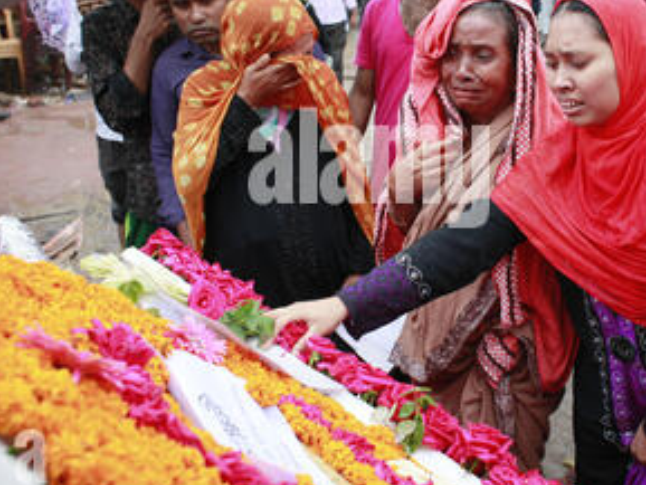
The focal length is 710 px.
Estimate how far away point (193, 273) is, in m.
1.831
